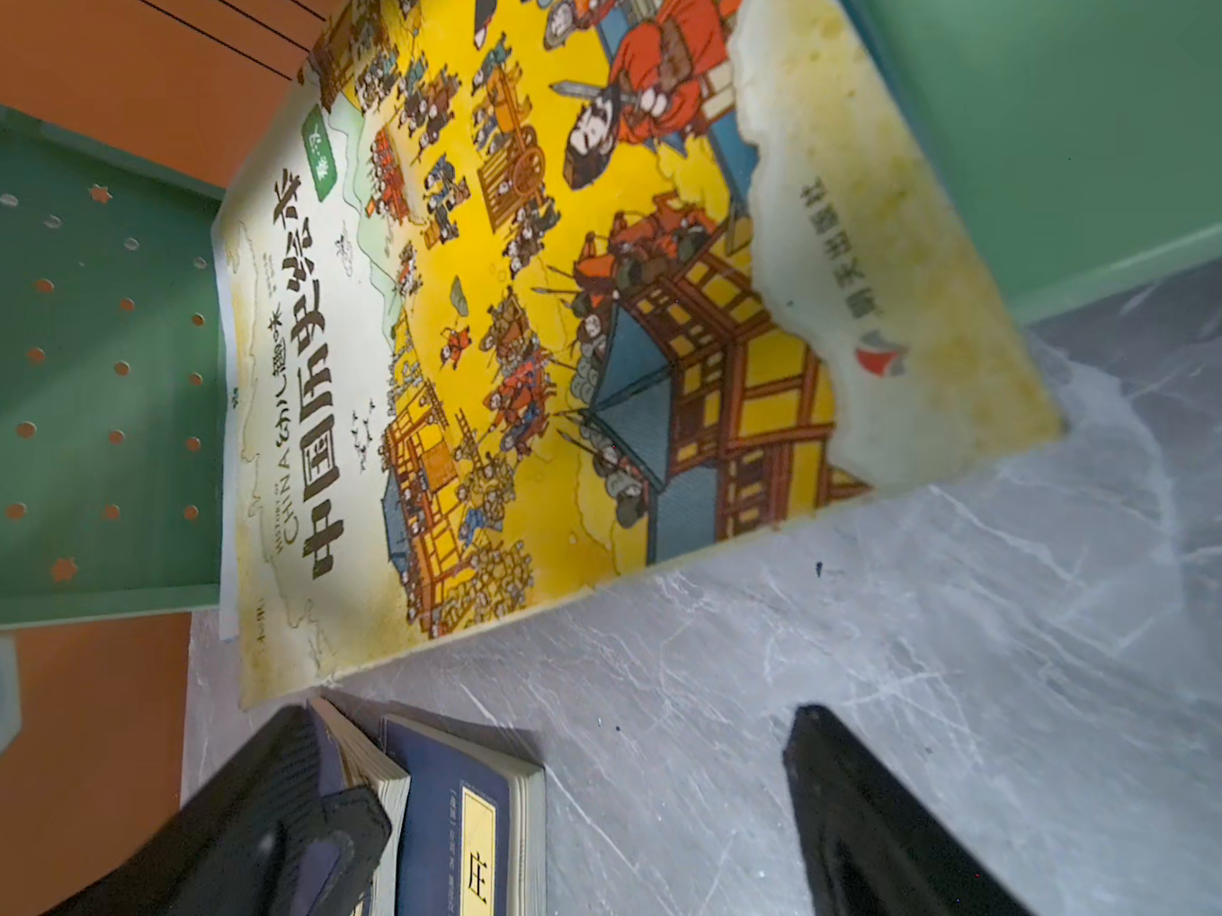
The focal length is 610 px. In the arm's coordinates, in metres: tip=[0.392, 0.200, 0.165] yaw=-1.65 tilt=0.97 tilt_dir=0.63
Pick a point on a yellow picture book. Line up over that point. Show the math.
Yellow picture book: at (613, 315)
Spot straight below the gripper: (868, 632)
Offset right in the picture ≈ 0.001 m
Offset up in the picture ≈ 0.069 m
Picture right, in the arm's axes = (cos(yaw), sin(yaw)) = (cos(-1.65), sin(-1.65)) = (-0.079, -0.997)
Picture up, in the arm's axes = (-sin(yaw), cos(yaw)) = (0.997, -0.079)
Move = offset right * picture right + offset up * picture up = 0.001 * (-0.079, -0.997) + 0.069 * (0.997, -0.079) = (0.069, -0.006) m
New position = tip + move = (0.392, 0.200) + (0.069, -0.006) = (0.461, 0.194) m
Length of the move = sqrt(0.069^2 + (-0.006)^2) = 0.069 m
Already lined up (within 0.02 m)? 0.069 >= 0.02, so no
